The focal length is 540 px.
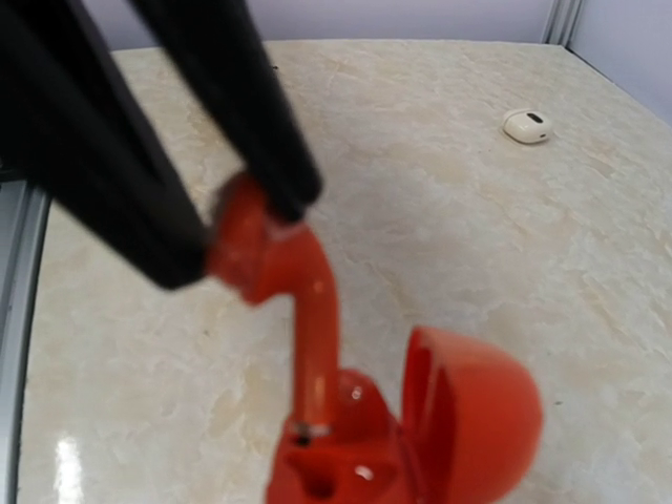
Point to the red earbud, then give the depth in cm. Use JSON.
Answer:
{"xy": [316, 316], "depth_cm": 6.9}

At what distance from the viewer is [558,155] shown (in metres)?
0.514

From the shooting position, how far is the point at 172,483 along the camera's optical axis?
0.797 feet

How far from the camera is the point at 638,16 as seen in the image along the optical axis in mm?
669

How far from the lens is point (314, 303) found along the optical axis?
69 millimetres

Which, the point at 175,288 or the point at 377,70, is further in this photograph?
the point at 377,70

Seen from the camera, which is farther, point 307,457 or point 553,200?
point 553,200

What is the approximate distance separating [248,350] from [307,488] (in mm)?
241

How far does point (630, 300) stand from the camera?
0.367m

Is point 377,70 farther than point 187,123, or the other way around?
point 377,70

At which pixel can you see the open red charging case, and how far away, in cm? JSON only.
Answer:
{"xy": [347, 466], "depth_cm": 7.1}

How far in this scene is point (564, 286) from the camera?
0.371 meters

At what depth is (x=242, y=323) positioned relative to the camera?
321mm

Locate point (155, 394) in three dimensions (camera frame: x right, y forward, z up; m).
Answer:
(-0.095, 0.279, -0.077)

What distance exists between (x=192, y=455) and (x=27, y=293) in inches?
6.33

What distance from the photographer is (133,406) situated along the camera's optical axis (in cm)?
27.1

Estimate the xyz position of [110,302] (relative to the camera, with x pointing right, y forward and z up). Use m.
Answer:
(-0.138, 0.322, -0.032)

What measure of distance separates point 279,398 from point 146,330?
0.092 m

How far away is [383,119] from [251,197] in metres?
0.488
